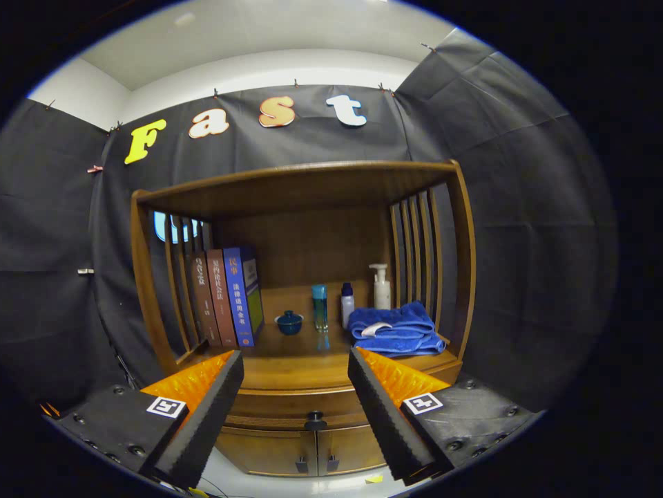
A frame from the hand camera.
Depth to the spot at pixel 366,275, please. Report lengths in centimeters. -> Estimated at 66.9 cm.
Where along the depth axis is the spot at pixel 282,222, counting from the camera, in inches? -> Approximately 25.5 in.
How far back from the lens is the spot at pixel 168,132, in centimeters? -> Around 81.1 cm.
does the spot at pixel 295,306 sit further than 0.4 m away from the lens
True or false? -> true
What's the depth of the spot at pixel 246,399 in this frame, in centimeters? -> Around 27.0 cm.
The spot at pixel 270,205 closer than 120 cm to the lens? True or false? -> true
